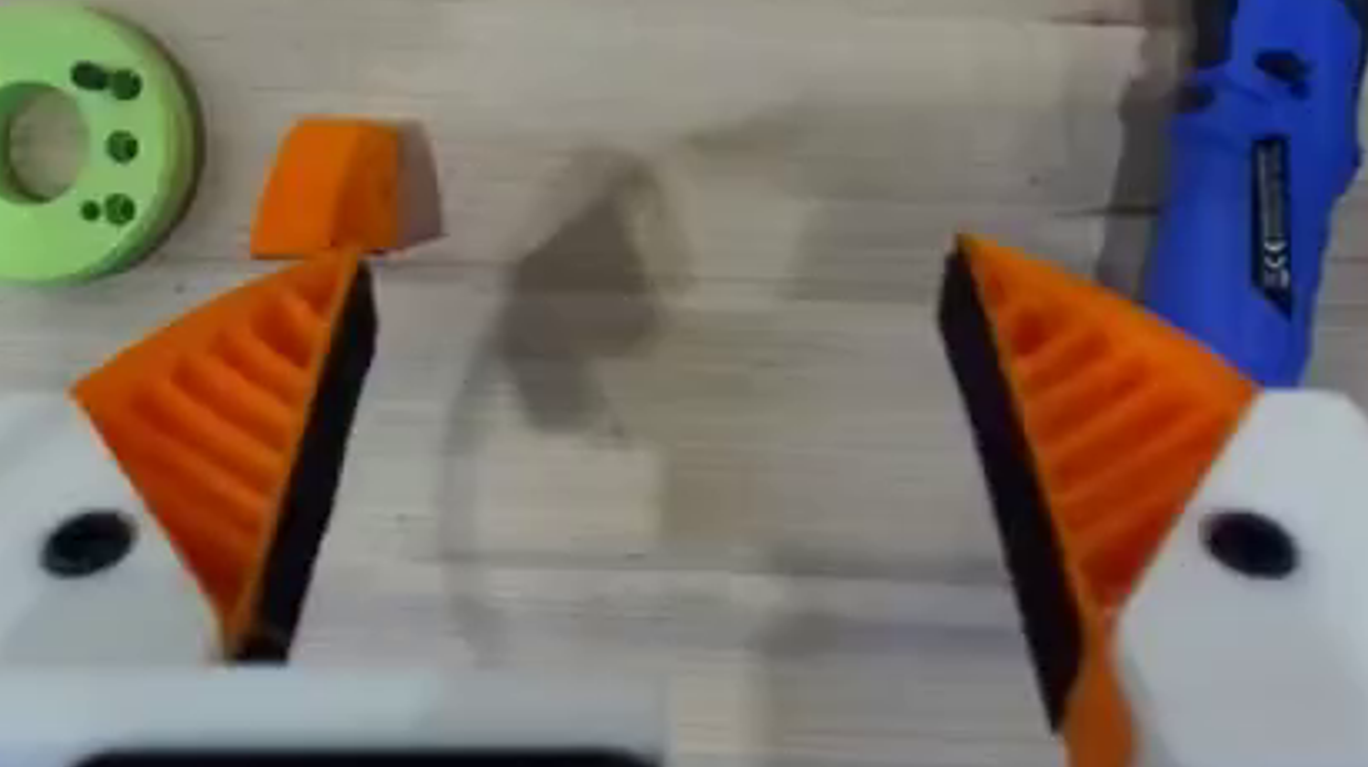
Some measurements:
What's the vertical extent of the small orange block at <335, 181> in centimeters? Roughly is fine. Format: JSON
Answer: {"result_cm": 9}
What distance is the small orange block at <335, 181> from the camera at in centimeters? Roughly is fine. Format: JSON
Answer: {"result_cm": 32}
